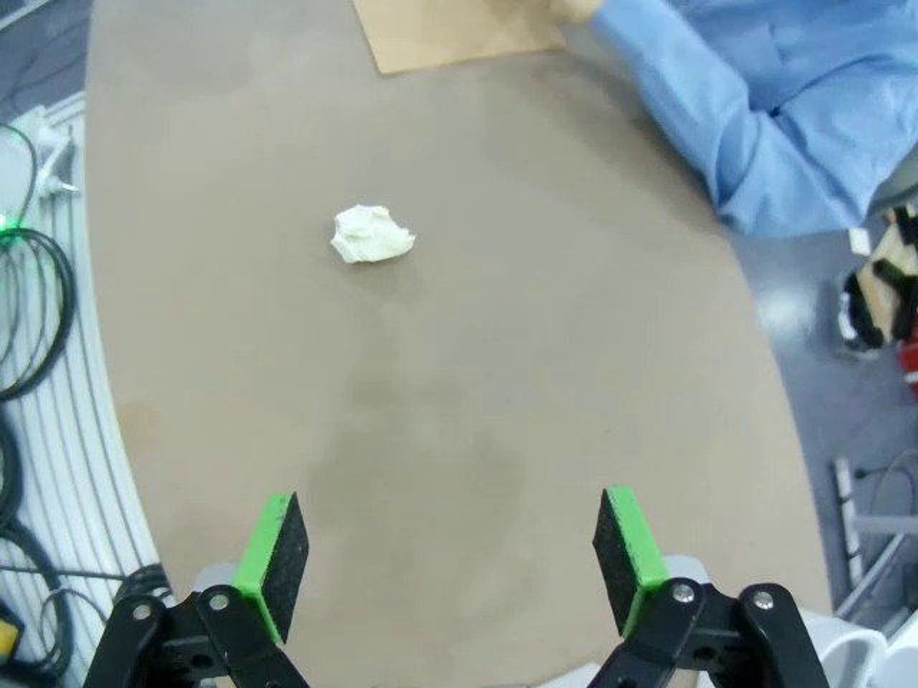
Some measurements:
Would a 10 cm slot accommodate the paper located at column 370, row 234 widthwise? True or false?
True.
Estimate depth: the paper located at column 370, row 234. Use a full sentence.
The paper located at column 370, row 234 appears at a camera distance of 41.5 cm.
